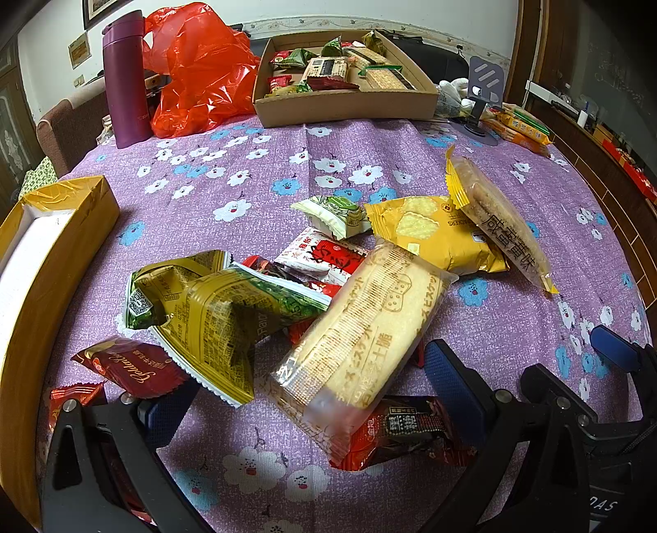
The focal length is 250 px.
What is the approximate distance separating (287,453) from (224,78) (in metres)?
0.380

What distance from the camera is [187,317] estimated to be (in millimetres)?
81

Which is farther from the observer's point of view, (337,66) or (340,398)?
(337,66)

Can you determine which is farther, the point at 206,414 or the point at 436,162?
the point at 436,162

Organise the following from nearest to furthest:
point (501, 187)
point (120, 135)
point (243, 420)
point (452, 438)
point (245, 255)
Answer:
point (452, 438), point (243, 420), point (245, 255), point (501, 187), point (120, 135)

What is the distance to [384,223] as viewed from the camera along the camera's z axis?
14.2 centimetres

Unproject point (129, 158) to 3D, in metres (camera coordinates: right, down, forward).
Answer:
(-0.244, -0.144, 0.240)

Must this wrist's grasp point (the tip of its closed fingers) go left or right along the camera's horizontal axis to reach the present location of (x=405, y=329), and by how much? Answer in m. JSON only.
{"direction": "right", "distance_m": 0.035}

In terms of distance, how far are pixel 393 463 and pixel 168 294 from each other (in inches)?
5.17

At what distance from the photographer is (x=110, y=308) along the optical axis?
12.4cm

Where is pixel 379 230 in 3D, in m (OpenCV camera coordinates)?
(0.036, -0.022, 0.143)

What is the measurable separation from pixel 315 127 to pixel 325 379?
247 mm

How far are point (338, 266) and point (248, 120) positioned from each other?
9.94 inches

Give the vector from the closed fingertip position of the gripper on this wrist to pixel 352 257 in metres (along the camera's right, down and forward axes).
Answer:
(0.019, -0.041, 0.002)

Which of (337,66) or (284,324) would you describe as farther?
(337,66)

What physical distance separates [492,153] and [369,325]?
0.982 feet

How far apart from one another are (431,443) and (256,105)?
0.977 feet

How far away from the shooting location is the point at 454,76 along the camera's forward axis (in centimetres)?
92.4

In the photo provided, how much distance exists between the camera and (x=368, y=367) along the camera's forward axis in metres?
0.086

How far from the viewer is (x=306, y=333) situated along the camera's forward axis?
0.316ft

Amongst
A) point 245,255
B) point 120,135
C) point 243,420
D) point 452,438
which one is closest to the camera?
point 452,438

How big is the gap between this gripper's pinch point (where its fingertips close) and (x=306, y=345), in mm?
38

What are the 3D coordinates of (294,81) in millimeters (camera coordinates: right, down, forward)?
(-31, -264, 284)

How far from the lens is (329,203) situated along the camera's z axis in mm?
127

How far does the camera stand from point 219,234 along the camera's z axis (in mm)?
159

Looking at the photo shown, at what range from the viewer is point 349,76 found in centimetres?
28.3

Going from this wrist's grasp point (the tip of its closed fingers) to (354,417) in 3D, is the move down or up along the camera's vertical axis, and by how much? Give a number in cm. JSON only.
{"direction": "down", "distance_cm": 1.8}
